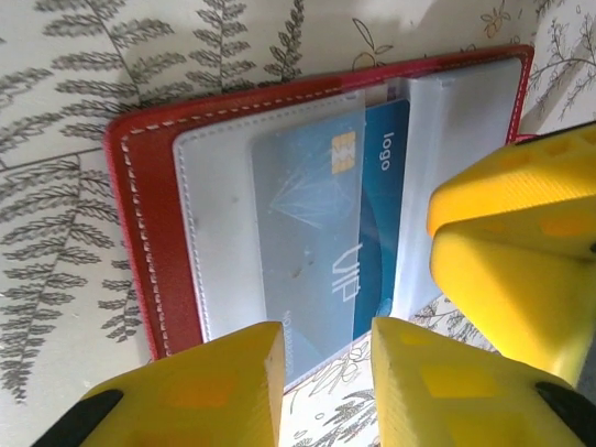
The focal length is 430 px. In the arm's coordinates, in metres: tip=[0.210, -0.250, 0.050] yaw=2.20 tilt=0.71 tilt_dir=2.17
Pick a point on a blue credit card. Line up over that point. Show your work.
Blue credit card: at (381, 208)
Going straight down, the gripper lands at: (257, 278)
Offset right in the image ≈ 0.046 m
Offset up in the image ≈ 0.004 m
Image right, in the arm's axes = (cos(yaw), sin(yaw)) = (cos(2.20), sin(2.20)) = (-0.589, 0.808)
Image up, in the arm's axes = (-sin(yaw), cos(yaw)) = (-0.808, -0.589)
Move = offset right * image right + offset up * image up = 0.046 * (-0.589, 0.808) + 0.004 * (-0.808, -0.589) = (-0.030, 0.035) m
New position = tip + move = (0.210, -0.250) + (-0.030, 0.035) = (0.180, -0.215) m
Length of the move = sqrt((-0.030)^2 + 0.035^2) = 0.046 m
Lined up before moving (within 0.02 m)? 0.046 >= 0.02, so no
